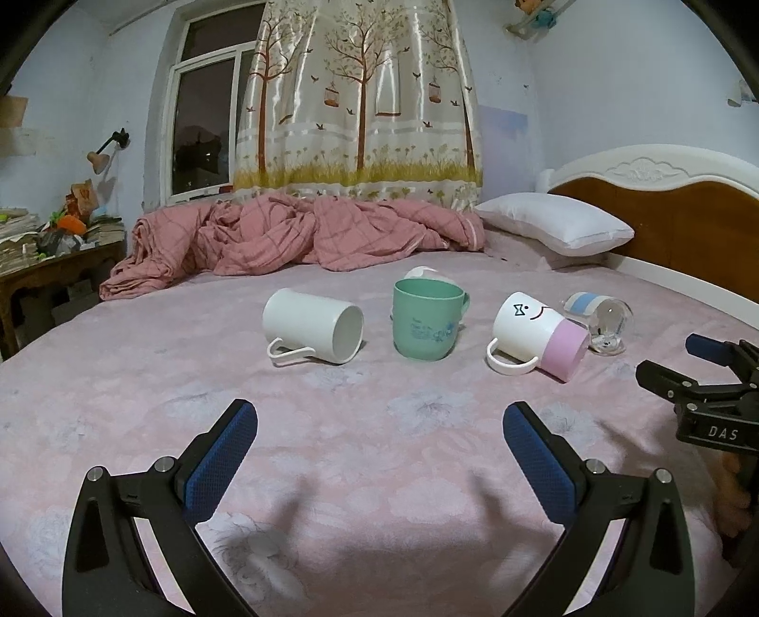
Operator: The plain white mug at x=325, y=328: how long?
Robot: 13.0 cm end to end.
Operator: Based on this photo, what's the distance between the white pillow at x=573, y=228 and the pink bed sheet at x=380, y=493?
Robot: I'd say 93.8 cm.
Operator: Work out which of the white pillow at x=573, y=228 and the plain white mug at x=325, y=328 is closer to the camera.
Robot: The plain white mug is in front.
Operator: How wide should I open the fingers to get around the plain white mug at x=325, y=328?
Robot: Roughly 7.5 cm.
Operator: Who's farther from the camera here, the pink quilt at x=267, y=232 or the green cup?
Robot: My answer is the pink quilt.
